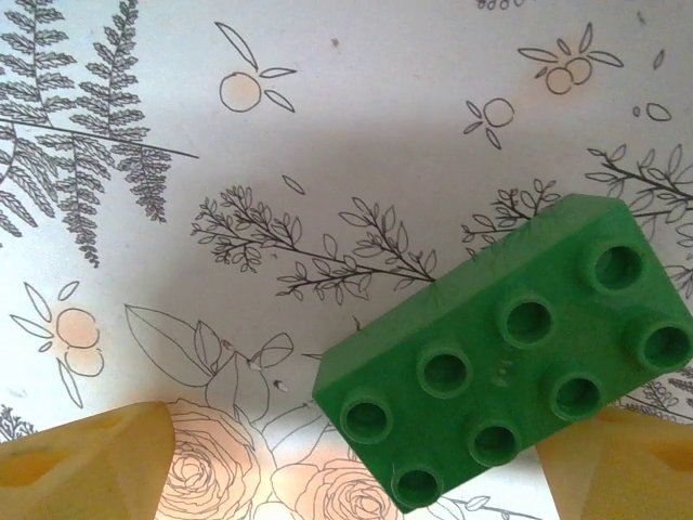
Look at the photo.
viewer distance to the green brick at (509, 358): 74 mm
the spot at (38, 95) distance from lens: 88 mm
closest to lens, the spot at (171, 473) or the spot at (601, 146): the spot at (601, 146)
farther object (the spot at (651, 249) | the spot at (51, 314)): the spot at (51, 314)
distance camera to the spot at (444, 429): 77 mm
camera range to the spot at (445, 161): 86 mm
true distance the green brick at (509, 358) to the spot at (445, 161): 40 mm
